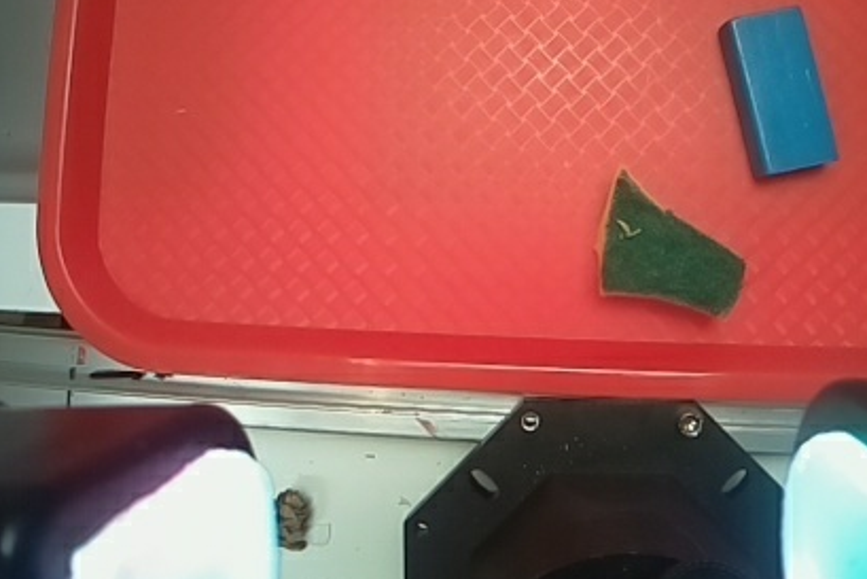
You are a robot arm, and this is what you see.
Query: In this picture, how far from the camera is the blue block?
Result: 262 mm
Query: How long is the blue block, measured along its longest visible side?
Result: 63 mm
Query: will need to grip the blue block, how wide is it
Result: 32 mm
